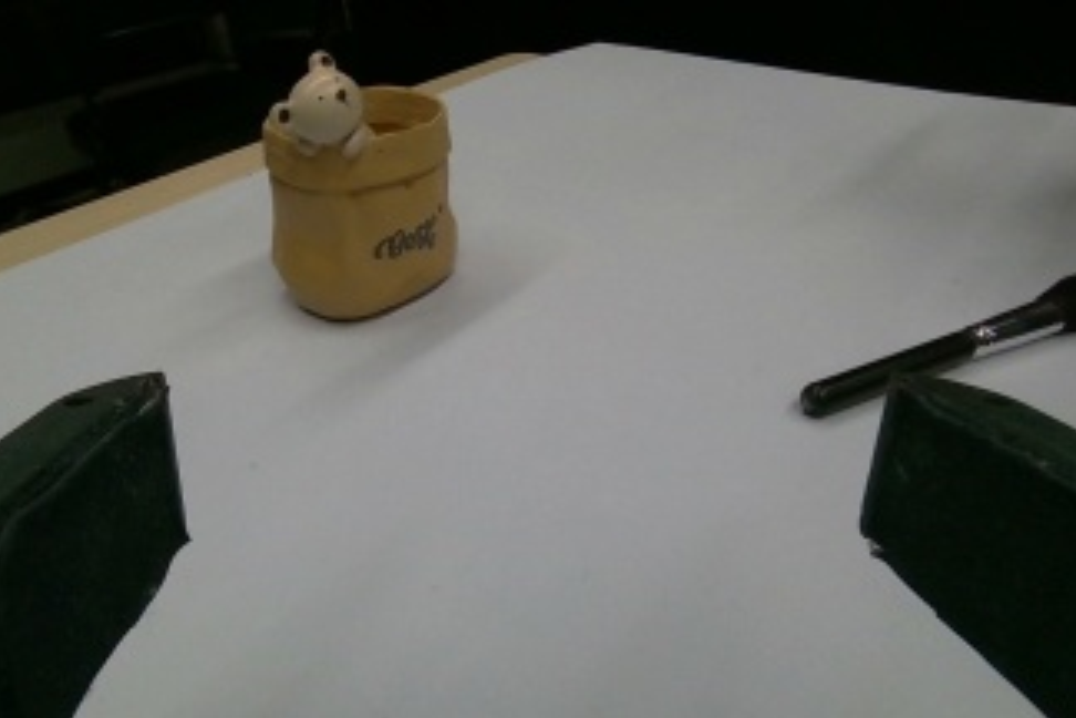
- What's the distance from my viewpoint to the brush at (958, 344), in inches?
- About 10 in.
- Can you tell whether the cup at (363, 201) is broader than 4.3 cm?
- Yes.
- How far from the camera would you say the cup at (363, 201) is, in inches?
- About 11 in.
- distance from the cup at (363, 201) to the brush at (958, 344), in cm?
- About 23 cm.
